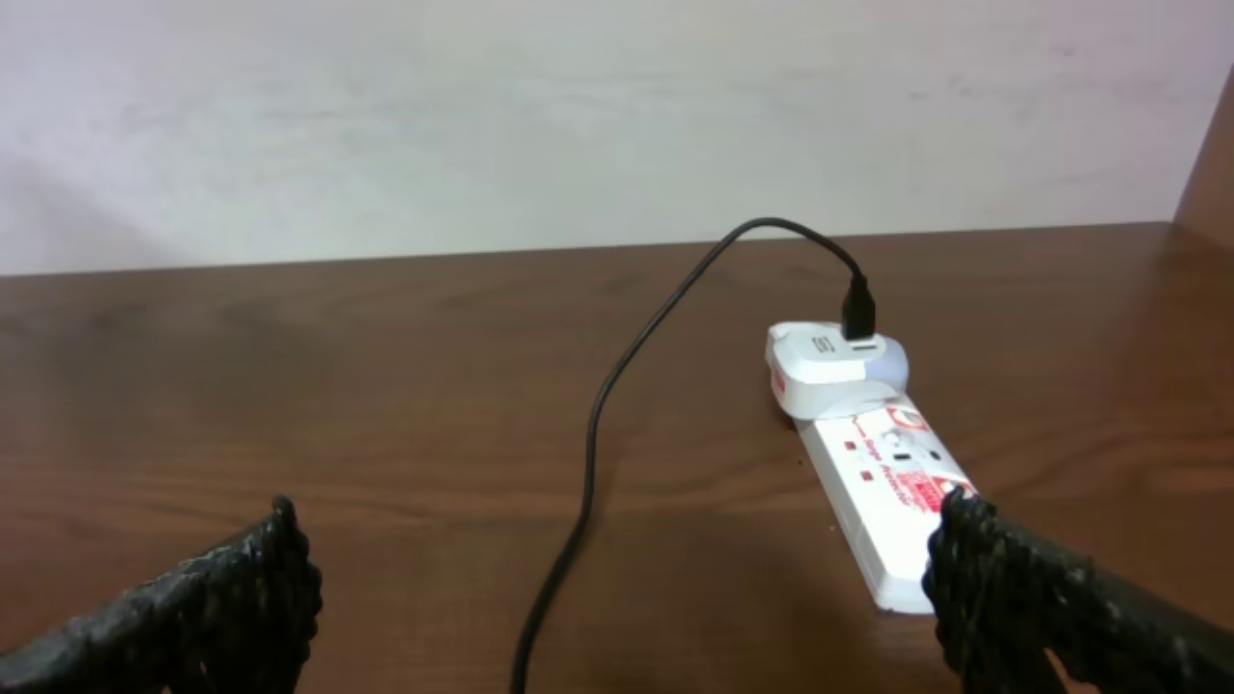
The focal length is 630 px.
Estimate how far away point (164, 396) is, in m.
0.430
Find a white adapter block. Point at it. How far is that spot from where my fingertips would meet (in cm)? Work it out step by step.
Where the fingertips would meet: pixel (609, 573), depth ≈ 9.5 cm
White adapter block: pixel (889, 471), depth ≈ 29.8 cm
Forward = object depth - fingertip depth = 29.8 - 9.5 = 20.3 cm
Right of the fingertips ≈ 13.3 cm
Down from the fingertips ≈ 2.6 cm
Total distance = sqrt(forward^2 + right^2 + down^2) = sqrt(20.3^2 + 13.3^2 + 2.6^2) = 24.4 cm
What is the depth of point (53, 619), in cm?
28.1
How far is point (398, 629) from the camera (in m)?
0.267
